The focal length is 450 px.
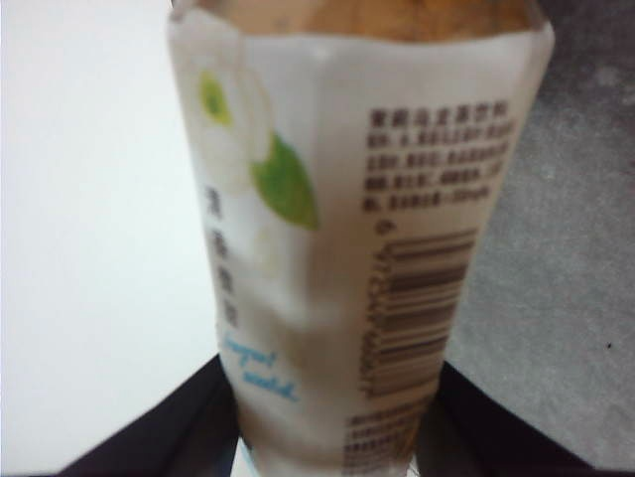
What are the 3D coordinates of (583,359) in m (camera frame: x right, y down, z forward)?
(0.161, 0.075, 0.282)

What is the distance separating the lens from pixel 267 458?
0.324 ft

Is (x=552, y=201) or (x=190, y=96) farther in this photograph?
(x=552, y=201)

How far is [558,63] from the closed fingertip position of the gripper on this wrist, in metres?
0.186

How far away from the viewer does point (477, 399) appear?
8.6cm

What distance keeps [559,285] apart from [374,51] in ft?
0.868

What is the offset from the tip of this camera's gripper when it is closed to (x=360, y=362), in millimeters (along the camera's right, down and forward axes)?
(5, -9, -47)

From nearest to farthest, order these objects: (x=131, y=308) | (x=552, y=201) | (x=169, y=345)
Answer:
(x=552, y=201) → (x=131, y=308) → (x=169, y=345)

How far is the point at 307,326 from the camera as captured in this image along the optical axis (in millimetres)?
72

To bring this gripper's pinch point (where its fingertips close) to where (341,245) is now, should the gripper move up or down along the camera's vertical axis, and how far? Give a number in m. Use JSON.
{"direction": "up", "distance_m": 0.029}

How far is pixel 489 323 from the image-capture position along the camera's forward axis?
337 mm

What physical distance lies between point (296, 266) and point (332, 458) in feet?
0.162

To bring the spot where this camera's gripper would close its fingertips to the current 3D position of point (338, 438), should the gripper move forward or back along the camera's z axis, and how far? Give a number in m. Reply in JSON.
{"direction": "back", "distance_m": 0.034}

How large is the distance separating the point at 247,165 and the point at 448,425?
59 millimetres

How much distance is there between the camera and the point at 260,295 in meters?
0.072

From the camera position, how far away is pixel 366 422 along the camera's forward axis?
86 millimetres

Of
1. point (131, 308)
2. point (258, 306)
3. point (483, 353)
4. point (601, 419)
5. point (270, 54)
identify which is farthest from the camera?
point (131, 308)

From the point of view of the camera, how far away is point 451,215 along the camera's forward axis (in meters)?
0.065

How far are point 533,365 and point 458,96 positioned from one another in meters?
0.312

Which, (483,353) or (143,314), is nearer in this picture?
(483,353)

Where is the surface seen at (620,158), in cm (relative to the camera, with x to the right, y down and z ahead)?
(14.0, -3.8, 21.4)

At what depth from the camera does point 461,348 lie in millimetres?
378

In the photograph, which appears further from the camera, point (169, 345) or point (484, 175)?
point (169, 345)

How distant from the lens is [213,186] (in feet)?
0.216

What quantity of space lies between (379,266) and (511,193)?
23.4cm

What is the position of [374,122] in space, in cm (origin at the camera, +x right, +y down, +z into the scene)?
(0.6, -1.4, 5.5)

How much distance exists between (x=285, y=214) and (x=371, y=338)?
26mm
